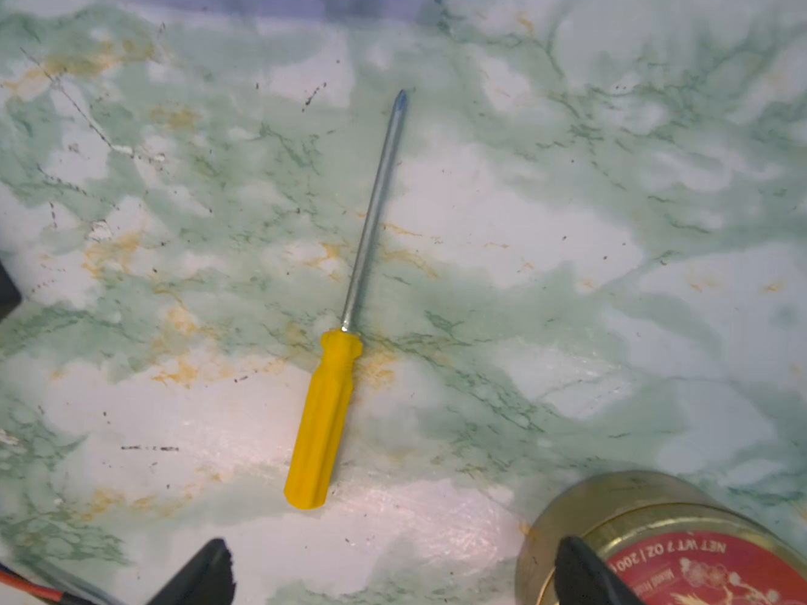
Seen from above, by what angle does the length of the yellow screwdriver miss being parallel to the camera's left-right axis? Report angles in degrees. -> 75°
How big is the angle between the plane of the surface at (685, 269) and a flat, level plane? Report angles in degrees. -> 0°
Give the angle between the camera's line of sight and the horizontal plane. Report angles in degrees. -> 87°
